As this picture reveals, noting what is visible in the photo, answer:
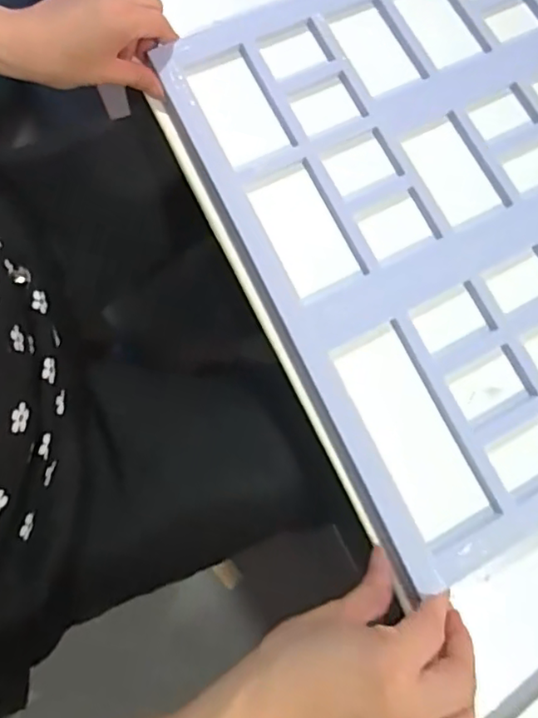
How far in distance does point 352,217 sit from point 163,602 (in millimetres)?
901

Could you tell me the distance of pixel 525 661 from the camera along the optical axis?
0.45 meters

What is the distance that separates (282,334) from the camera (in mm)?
433

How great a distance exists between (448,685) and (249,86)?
486 millimetres

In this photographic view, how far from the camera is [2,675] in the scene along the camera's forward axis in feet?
1.57

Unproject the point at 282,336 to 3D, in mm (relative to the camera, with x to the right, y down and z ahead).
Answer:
(9, -24, 435)

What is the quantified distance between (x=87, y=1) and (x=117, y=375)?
318 mm

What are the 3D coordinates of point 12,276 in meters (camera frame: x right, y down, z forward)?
(-0.166, -0.057, 0.368)

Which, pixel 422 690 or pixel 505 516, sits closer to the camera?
pixel 422 690

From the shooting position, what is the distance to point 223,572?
3.773 feet

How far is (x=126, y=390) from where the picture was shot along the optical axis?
53.5 centimetres

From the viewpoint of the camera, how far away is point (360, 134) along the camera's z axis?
1.466 ft

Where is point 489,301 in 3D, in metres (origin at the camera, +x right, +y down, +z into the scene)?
(0.161, -0.050, 0.448)

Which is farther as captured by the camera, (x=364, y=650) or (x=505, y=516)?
(x=505, y=516)

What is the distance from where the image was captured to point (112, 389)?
53.4cm

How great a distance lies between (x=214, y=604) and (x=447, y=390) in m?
0.82

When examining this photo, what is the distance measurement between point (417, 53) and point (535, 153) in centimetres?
12.6

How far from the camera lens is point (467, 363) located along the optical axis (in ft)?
1.47

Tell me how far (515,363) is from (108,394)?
327 mm

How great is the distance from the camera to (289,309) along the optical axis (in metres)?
0.42
